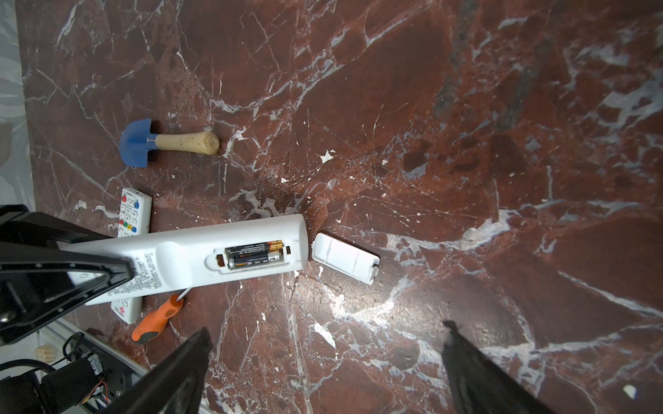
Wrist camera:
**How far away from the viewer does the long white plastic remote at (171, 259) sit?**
Approx. 0.181m.

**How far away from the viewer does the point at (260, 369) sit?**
Approx. 0.266m.

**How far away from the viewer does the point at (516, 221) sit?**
Approx. 0.156m.

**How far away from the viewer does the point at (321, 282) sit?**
Approx. 0.223m.

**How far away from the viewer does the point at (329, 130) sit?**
Approx. 0.208m.

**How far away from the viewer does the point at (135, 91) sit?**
Approx. 0.323m.

